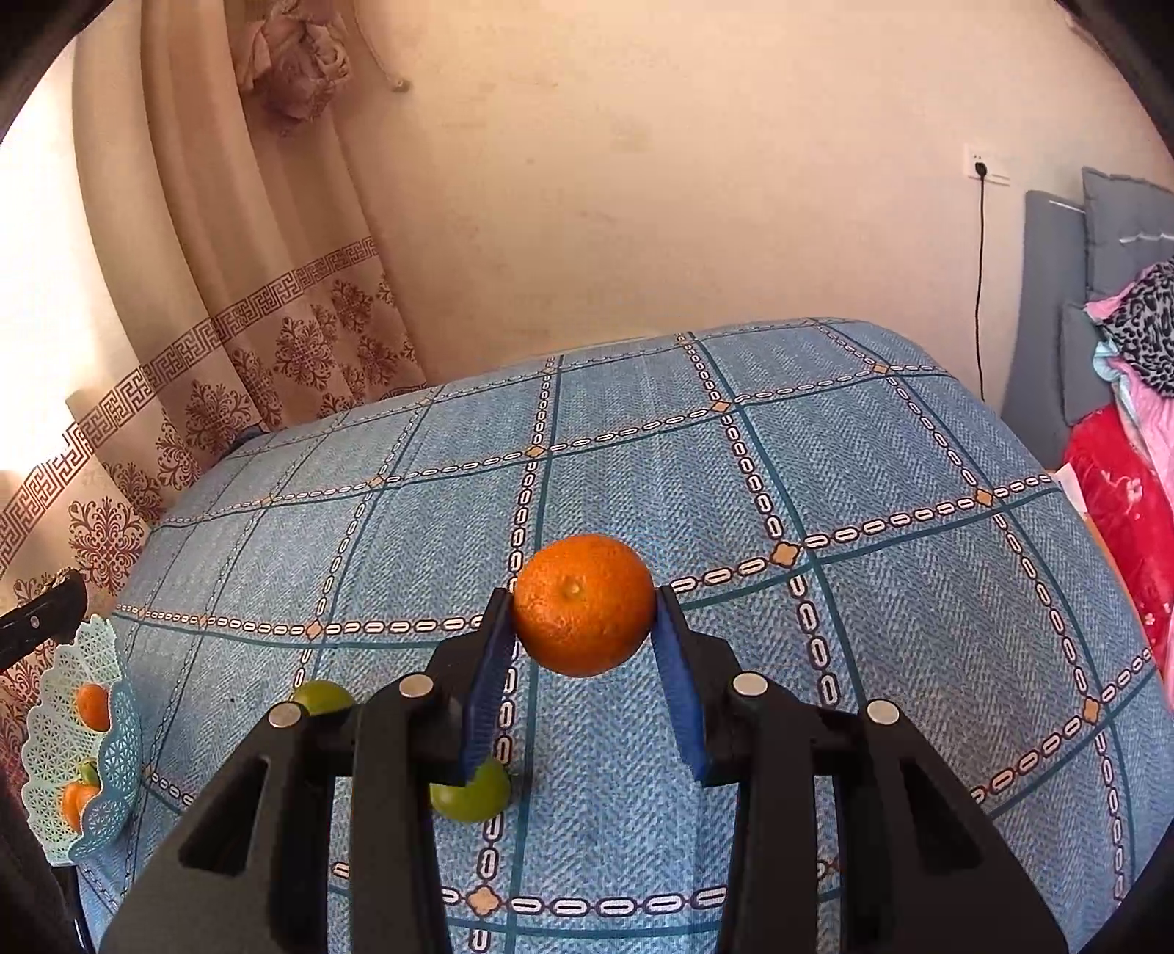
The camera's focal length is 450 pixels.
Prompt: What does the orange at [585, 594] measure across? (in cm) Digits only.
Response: 3.7

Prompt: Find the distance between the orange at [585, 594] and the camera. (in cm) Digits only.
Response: 10.5

